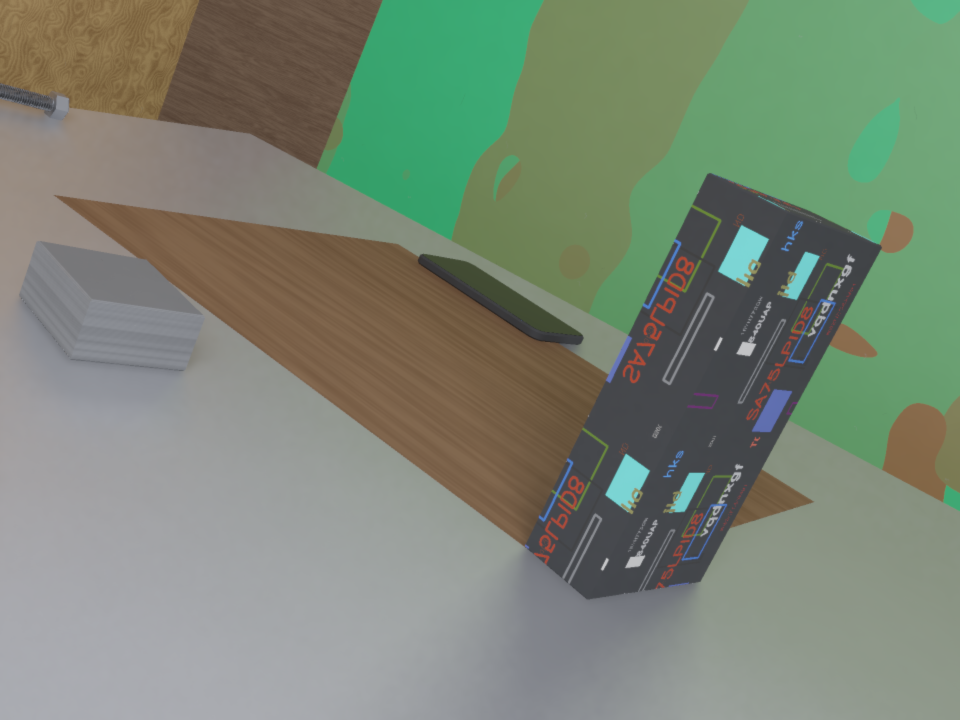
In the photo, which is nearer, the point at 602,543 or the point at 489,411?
the point at 602,543

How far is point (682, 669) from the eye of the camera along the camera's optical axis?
1.576 feet

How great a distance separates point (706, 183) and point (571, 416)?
29.4 cm

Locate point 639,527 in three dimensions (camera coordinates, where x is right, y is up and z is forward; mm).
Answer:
(69, -73, 501)

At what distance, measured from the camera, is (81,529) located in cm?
38.8

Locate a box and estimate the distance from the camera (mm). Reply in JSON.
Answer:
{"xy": [699, 391], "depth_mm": 477}

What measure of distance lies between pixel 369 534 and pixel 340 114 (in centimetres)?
96.3

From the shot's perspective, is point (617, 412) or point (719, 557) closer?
point (617, 412)

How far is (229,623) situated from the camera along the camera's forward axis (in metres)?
0.374

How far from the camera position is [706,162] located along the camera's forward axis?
47.14 inches

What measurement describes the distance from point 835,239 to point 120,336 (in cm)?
31.7

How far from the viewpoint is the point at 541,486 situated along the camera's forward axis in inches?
23.94

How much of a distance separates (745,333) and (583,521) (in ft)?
0.354

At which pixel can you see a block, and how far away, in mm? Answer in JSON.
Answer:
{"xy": [110, 308], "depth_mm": 508}

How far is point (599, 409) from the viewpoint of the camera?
505 mm

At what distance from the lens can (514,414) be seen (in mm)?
702

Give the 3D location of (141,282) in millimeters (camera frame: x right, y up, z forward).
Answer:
(-161, 37, 547)

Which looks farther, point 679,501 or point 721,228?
point 679,501

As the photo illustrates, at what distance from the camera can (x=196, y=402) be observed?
0.523 metres
